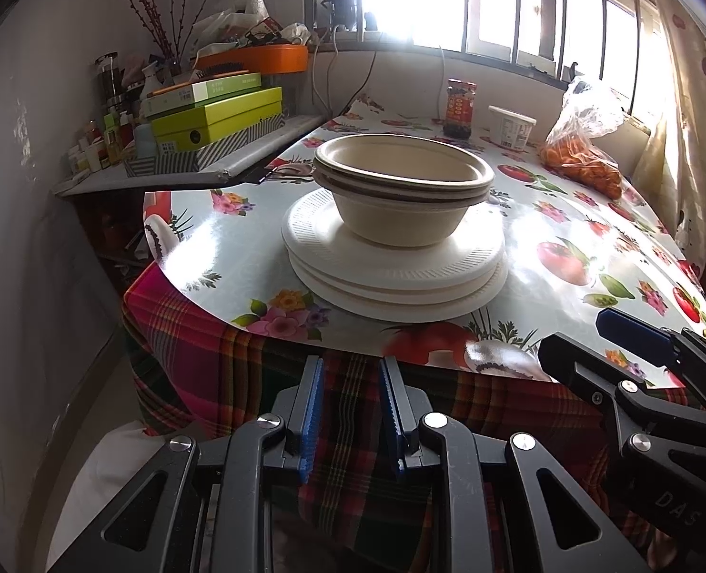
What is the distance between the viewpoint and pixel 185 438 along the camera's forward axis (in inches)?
2.64

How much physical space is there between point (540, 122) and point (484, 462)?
2.897 feet

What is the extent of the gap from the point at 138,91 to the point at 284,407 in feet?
3.391

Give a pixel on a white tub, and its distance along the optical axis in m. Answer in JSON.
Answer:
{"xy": [511, 126], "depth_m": 0.508}

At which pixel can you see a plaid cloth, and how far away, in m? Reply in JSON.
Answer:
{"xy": [236, 367], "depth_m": 0.171}

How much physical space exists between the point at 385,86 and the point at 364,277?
2.444 feet

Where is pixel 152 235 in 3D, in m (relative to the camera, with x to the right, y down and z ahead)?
(-0.141, -0.037, 0.168)

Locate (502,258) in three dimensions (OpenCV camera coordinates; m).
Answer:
(0.119, -0.022, 0.211)

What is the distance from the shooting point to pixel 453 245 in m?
0.212

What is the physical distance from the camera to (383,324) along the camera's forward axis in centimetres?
17.8

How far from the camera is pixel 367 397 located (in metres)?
0.151

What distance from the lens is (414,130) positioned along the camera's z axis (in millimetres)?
590

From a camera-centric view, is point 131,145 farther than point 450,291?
Yes

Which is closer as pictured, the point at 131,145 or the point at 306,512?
the point at 306,512

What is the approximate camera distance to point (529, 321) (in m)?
0.180

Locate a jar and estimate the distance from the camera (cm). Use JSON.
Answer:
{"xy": [461, 107], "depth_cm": 51.3}

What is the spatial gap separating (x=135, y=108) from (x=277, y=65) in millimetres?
513

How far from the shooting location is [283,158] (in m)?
0.410

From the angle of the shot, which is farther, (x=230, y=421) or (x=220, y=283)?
(x=220, y=283)

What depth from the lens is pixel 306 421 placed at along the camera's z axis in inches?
3.17
